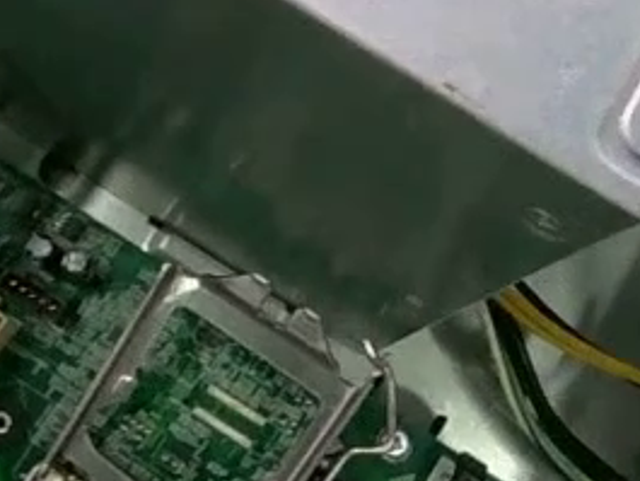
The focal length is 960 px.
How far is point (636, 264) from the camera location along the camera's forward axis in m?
0.247

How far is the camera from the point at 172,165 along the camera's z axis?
0.561 ft

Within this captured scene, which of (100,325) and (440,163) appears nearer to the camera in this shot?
(440,163)

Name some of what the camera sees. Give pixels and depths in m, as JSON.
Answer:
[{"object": "open socket", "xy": [211, 424], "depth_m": 0.217}]

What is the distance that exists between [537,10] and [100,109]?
0.317 ft

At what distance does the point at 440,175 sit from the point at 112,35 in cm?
5.0

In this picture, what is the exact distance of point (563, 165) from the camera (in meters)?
0.086

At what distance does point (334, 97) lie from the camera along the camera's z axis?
0.101 metres

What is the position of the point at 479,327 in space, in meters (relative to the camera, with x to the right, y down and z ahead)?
(0.039, 0.021, 0.236)

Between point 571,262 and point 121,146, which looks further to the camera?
point 571,262

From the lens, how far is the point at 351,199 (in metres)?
0.129

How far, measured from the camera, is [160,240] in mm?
229

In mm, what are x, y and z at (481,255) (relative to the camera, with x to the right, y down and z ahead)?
(20, 2, 119)

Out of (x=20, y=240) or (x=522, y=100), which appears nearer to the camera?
(x=522, y=100)

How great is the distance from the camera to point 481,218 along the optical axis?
0.108 meters

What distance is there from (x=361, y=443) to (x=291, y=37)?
5.63 inches

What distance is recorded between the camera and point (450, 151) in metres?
0.096

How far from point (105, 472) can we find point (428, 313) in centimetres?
9.1
